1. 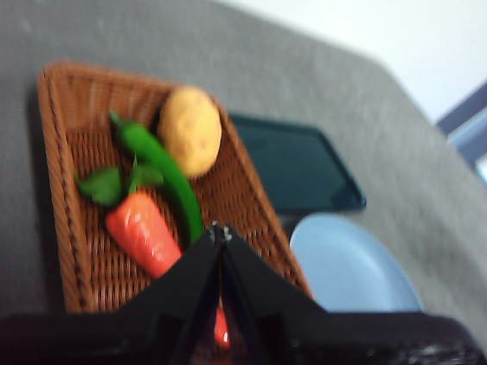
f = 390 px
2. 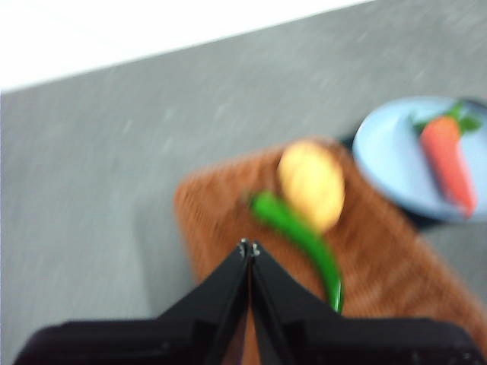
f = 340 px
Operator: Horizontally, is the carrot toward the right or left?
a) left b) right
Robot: b
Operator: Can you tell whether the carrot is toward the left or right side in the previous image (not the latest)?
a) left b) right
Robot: a
